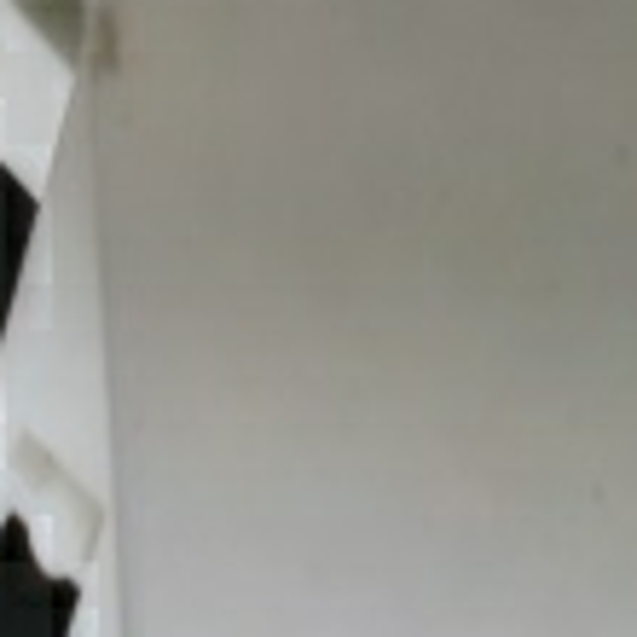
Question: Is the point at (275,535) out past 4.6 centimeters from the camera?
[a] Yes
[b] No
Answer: [a]

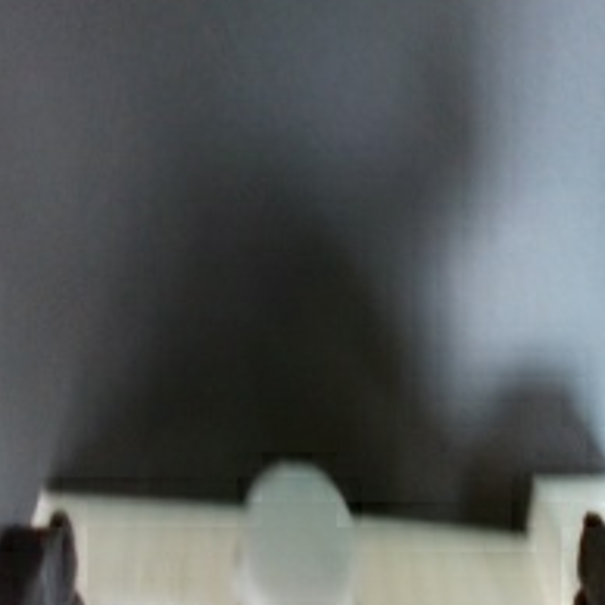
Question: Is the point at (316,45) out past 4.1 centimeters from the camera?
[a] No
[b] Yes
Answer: [b]

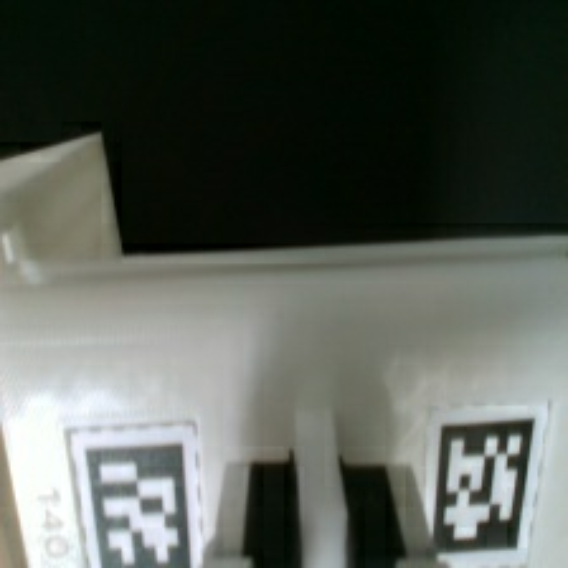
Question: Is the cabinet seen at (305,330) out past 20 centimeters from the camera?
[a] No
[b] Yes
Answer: [a]

